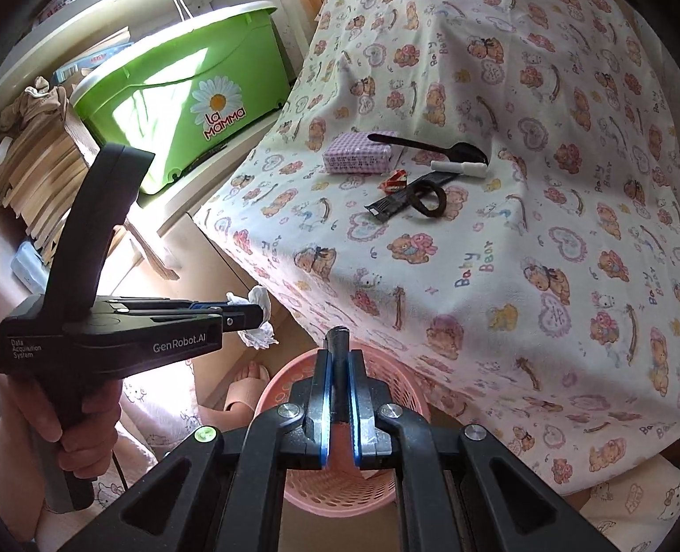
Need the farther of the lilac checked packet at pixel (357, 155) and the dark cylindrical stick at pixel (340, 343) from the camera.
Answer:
the lilac checked packet
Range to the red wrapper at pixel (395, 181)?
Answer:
21.3 centimeters
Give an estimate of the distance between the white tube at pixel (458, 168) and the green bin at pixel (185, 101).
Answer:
44.8 centimeters
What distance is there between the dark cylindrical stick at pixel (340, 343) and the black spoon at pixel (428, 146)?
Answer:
20.4 centimeters
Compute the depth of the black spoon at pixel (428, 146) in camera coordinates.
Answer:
22.6 centimeters
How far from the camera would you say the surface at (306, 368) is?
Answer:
39.8 centimeters
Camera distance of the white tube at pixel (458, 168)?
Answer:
21.7 centimeters
